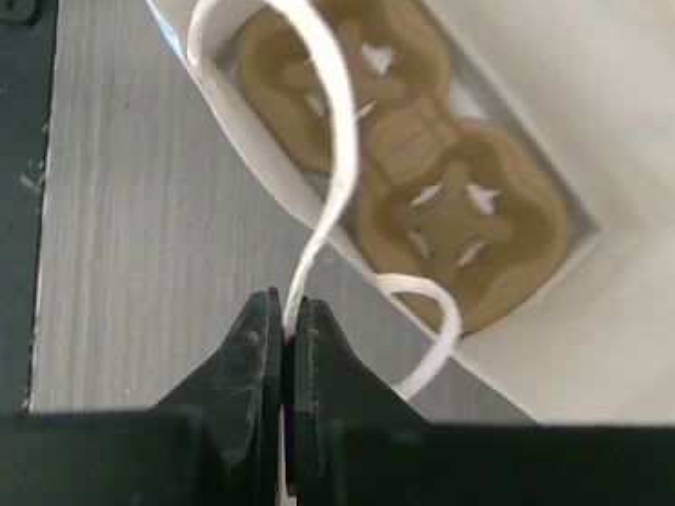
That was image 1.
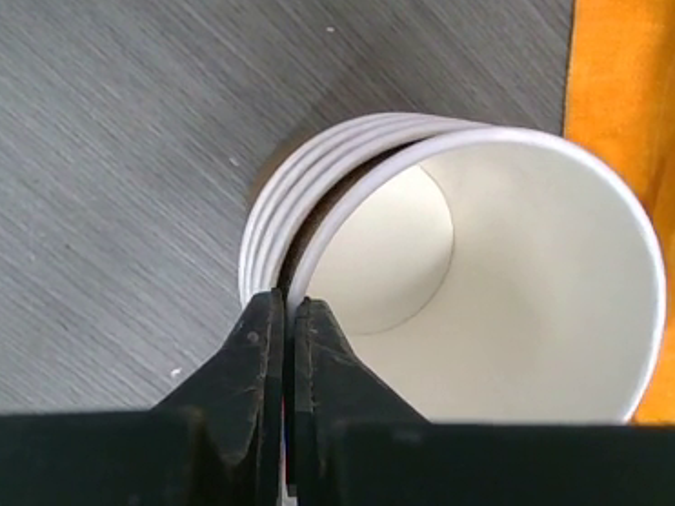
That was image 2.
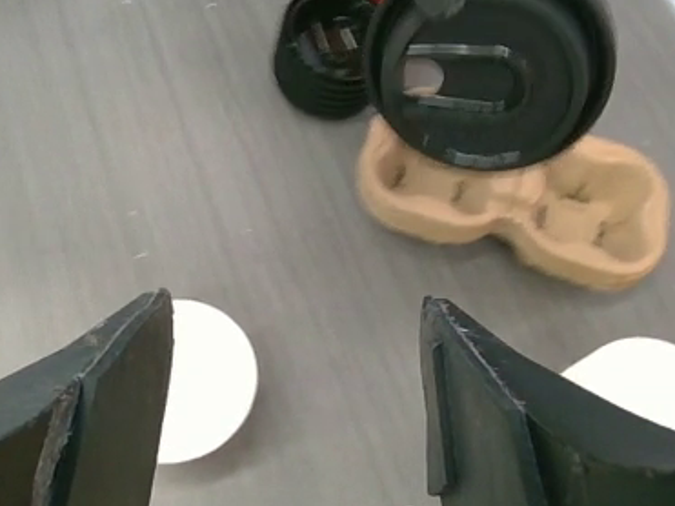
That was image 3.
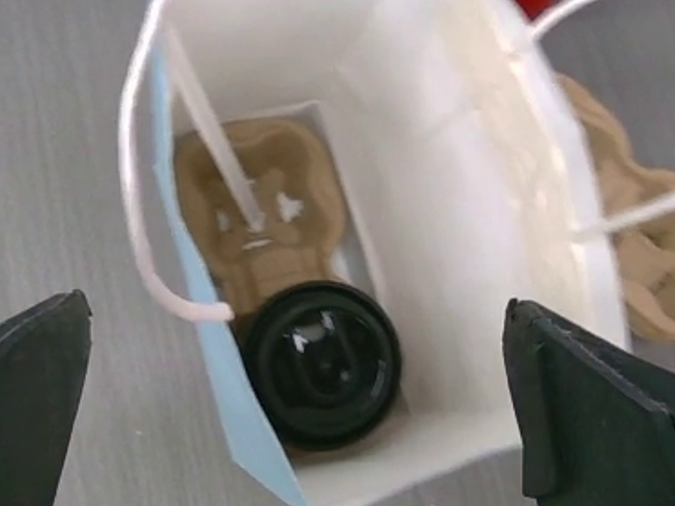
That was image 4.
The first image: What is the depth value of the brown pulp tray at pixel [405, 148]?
Seen from the camera, the brown pulp tray at pixel [405, 148] lies at a depth of 368 mm.
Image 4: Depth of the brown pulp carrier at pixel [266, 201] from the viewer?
Seen from the camera, the brown pulp carrier at pixel [266, 201] lies at a depth of 487 mm.
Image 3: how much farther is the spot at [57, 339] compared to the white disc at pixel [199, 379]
The camera's distance to the spot at [57, 339] is greater than its distance to the white disc at pixel [199, 379] by 87 mm.
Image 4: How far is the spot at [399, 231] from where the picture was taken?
The distance from the camera to the spot at [399, 231] is 428 mm.
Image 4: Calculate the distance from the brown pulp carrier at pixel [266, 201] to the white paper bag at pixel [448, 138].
The 3D distance between the brown pulp carrier at pixel [266, 201] and the white paper bag at pixel [448, 138] comes to 177 mm.
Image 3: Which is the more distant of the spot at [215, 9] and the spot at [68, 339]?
Given the spot at [215, 9] and the spot at [68, 339], the farther one from the lens is the spot at [215, 9].
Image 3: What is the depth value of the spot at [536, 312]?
From where the picture was taken, the spot at [536, 312] is about 529 mm away.
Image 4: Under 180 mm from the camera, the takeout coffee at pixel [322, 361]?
no
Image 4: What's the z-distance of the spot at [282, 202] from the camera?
The camera sees the spot at [282, 202] at a depth of 489 mm.
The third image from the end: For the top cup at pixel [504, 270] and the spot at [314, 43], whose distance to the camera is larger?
Looking at the top cup at pixel [504, 270] and the spot at [314, 43], the one further back is the spot at [314, 43].
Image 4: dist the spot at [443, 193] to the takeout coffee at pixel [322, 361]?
Going straight from the spot at [443, 193] to the takeout coffee at pixel [322, 361] covers 105 mm.
